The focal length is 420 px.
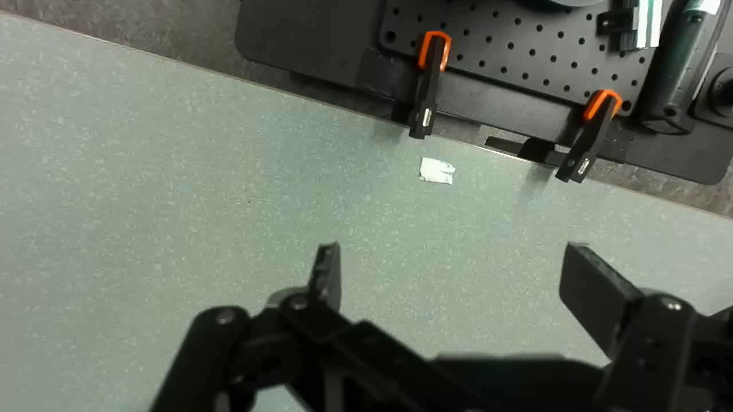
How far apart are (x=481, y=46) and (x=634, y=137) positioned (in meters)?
0.22

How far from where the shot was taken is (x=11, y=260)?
0.45 meters

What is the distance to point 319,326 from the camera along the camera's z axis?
0.345 feet

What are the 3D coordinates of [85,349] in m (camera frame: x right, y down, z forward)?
(-0.320, 0.160, 0.474)

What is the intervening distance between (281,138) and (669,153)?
463 millimetres

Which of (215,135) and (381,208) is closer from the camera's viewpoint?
(215,135)

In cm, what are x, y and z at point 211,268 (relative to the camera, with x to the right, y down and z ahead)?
(-17.9, 6.9, 47.7)

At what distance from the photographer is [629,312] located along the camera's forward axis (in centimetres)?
12.0

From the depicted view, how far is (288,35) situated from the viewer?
0.43 meters

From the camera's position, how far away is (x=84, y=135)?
43.2 centimetres

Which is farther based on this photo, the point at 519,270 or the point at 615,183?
the point at 615,183

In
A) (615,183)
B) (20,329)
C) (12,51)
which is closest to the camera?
(12,51)

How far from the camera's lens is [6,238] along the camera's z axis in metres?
0.44

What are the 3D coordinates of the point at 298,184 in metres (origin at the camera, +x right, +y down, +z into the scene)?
(-0.079, -0.026, 0.469)

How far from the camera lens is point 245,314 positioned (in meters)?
0.11

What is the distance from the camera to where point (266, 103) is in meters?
0.45

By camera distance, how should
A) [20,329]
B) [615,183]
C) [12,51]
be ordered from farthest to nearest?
[615,183], [20,329], [12,51]

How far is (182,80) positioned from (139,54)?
0.152 ft

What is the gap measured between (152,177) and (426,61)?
314 mm

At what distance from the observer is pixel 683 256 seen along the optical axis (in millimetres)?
549

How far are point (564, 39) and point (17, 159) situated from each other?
1.922 ft

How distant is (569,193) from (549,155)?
5.3 cm
